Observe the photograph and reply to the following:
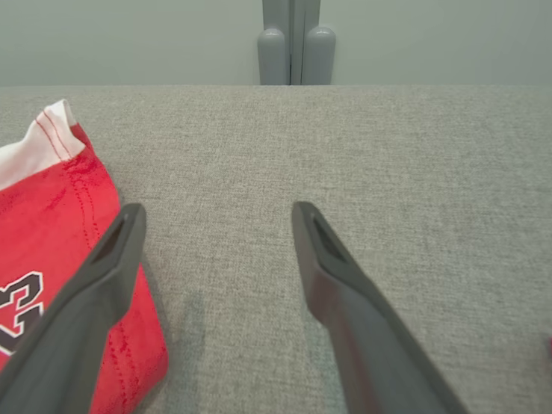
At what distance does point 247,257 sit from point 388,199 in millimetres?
69

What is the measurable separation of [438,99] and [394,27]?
10.80 inches

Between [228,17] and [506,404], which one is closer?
[506,404]

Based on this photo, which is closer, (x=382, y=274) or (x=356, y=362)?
(x=356, y=362)

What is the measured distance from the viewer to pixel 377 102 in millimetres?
229

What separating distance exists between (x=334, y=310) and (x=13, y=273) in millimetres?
125

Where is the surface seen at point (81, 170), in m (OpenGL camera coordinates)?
(-0.091, 0.017, -0.160)

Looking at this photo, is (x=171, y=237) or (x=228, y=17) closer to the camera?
(x=171, y=237)

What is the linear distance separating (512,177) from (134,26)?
45.9 centimetres

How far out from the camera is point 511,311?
148mm

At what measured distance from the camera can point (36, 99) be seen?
238mm

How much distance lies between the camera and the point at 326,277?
86mm

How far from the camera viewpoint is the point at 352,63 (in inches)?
19.67

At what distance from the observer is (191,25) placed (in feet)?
1.493

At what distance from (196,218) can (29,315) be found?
0.078 meters

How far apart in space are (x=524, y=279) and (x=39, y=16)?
586 mm

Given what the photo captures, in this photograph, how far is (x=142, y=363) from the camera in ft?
0.382

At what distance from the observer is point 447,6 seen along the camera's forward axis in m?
0.430

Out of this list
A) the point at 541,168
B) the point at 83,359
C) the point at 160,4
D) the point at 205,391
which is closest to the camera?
the point at 83,359

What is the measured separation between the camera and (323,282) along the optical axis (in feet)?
0.286

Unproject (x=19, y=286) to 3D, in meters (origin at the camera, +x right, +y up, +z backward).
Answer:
(-0.098, -0.031, -0.127)

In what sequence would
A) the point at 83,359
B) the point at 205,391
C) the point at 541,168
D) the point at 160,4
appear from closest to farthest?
the point at 83,359 < the point at 205,391 < the point at 541,168 < the point at 160,4

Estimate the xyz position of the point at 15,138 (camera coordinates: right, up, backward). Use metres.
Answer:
(-0.164, 0.043, -0.205)
